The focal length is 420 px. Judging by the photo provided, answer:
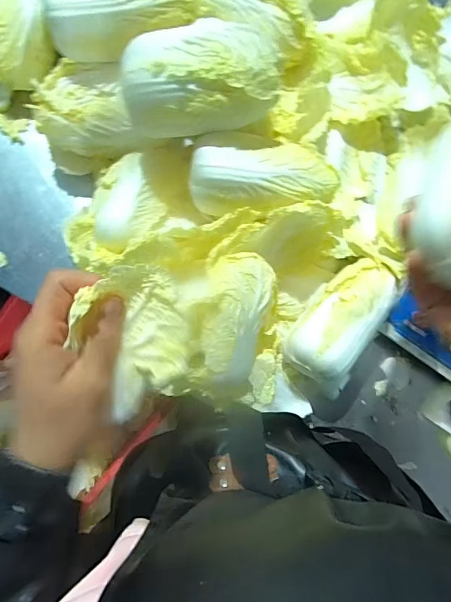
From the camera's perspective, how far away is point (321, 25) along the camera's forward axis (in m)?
0.64

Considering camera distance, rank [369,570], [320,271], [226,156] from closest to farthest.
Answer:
[369,570] → [226,156] → [320,271]

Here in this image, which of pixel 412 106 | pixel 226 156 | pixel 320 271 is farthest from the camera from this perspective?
pixel 412 106

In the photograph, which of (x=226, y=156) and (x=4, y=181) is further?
(x=4, y=181)

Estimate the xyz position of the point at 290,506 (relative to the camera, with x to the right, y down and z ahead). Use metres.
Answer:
(0.037, 0.116, 0.239)

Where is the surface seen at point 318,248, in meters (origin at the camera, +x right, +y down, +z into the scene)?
(0.117, -0.066, 0.531)

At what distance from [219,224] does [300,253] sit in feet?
0.37

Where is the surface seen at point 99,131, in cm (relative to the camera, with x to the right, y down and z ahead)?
(-15.9, -21.5, 53.5)

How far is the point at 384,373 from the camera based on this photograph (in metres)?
0.57

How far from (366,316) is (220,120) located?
27.4 centimetres

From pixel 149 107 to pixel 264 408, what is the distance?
0.39 meters

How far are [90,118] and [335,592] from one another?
0.54m

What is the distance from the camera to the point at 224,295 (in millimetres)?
484

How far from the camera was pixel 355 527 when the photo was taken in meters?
0.21

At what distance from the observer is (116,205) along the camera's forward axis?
1.725 feet

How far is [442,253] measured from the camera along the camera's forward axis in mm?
298

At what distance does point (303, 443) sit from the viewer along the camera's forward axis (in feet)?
1.28

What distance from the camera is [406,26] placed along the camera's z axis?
598 millimetres

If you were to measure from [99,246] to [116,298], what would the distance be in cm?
31.2

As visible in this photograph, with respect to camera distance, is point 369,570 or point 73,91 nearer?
point 369,570

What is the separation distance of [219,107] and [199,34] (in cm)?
7.8

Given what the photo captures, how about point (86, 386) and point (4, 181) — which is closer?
point (86, 386)

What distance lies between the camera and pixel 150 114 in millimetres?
468
